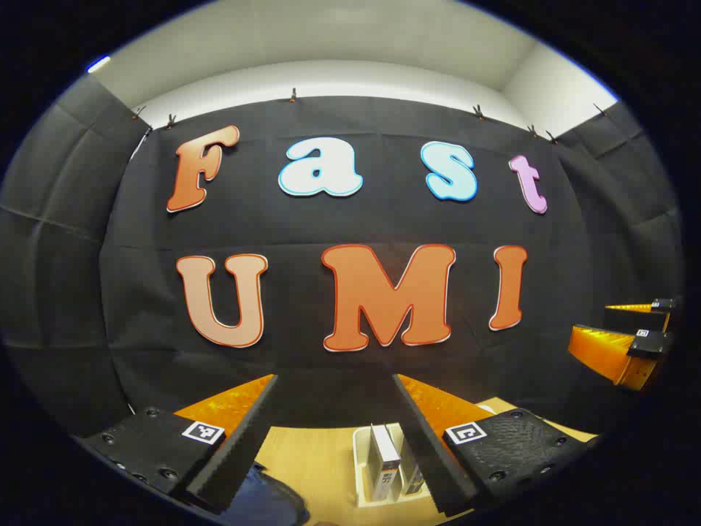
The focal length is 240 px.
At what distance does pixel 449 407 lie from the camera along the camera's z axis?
0.313ft

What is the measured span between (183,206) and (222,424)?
809mm

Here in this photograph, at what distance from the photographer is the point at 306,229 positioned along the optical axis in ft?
2.021

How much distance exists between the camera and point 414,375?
0.621 meters

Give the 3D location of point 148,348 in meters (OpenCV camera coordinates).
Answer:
(-0.687, 0.332, 0.524)

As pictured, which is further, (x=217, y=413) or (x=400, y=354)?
(x=400, y=354)

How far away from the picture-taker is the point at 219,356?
0.610 meters

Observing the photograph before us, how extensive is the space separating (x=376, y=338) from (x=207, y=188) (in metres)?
0.747

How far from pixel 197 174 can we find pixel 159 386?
894 millimetres

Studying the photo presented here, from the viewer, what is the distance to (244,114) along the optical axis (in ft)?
2.141

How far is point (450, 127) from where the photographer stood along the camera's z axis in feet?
2.225

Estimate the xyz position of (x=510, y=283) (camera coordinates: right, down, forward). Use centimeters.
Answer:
(53.4, 7.3, 64.6)

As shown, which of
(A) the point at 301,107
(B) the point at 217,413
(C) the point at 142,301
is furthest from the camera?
(A) the point at 301,107

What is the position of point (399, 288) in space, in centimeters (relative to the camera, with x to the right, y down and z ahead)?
(13.1, 7.8, 61.2)

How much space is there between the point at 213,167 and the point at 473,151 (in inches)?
36.17

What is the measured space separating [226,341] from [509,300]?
0.921 meters

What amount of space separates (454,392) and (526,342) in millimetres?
353

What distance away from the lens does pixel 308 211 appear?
24.48 inches

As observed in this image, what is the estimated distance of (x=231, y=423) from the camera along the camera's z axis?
2.86 inches

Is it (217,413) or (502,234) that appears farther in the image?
(502,234)

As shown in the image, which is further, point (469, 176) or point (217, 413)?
point (469, 176)

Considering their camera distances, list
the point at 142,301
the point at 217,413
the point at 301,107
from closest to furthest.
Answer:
the point at 217,413 < the point at 142,301 < the point at 301,107

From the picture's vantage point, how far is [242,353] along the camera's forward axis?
0.607 metres
